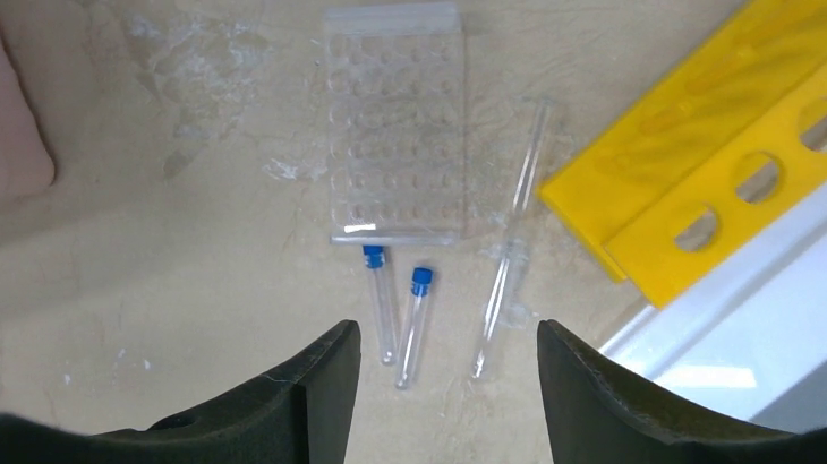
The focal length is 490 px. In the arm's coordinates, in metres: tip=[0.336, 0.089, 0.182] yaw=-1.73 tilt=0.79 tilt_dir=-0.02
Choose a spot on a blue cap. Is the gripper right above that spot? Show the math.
Blue cap: at (421, 277)
Going straight down, the gripper lands at: (488, 273)
Error right in the image ≈ -0.041 m
Error up in the image ≈ -0.003 m
Image right, in the arm's axes = (cos(yaw), sin(yaw)) = (cos(-1.73), sin(-1.73)) = (-0.159, -0.987)
Image up, in the arm's axes = (-sin(yaw), cos(yaw)) = (0.987, -0.159)
Move = error right × image right + error up × image up = -0.041 × (-0.159, -0.987) + (-0.003) × (0.987, -0.159) = (0.004, 0.041) m
Goal = tip + move = (0.336, 0.089) + (0.004, 0.041) = (0.340, 0.130) m
Distance to move = √(0.004² + 0.041²) = 0.041 m
Lined up (within 0.02 m)? 0.041 ≥ 0.02, so no
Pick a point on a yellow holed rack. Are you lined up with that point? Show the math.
Yellow holed rack: at (778, 102)
Going straight down, the gripper lands at: (488, 273)
Error right in the image ≈ 0.126 m
Error up in the image ≈ 0.082 m
Image right, in the arm's axes = (cos(yaw), sin(yaw)) = (cos(-1.73), sin(-1.73)) = (-0.159, -0.987)
Image up, in the arm's axes = (-sin(yaw), cos(yaw)) = (0.987, -0.159)
Move = error right × image right + error up × image up = 0.126 × (-0.159, -0.987) + 0.082 × (0.987, -0.159) = (0.061, -0.137) m
Goal = tip + move = (0.336, 0.089) + (0.061, -0.137) = (0.397, -0.048) m
Distance to move = √(0.061² + (-0.137)²) = 0.150 m
Lined up (within 0.02 m)? 0.150 ≥ 0.02, so no
